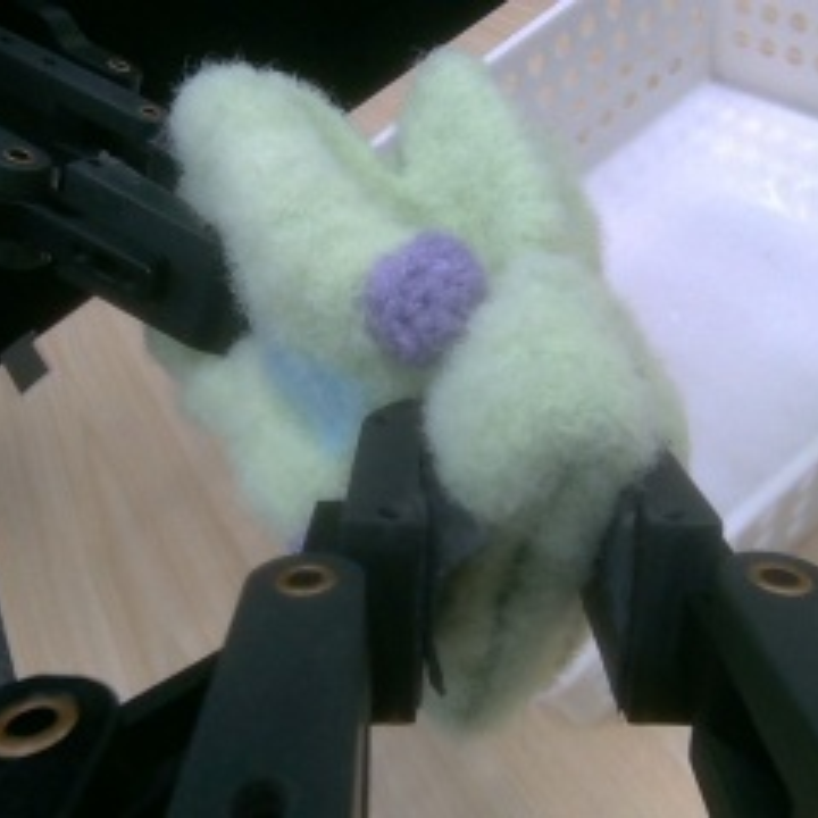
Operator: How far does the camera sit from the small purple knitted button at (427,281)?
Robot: Roughly 0.084m.
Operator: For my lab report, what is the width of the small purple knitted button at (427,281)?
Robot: Roughly 0.015m.
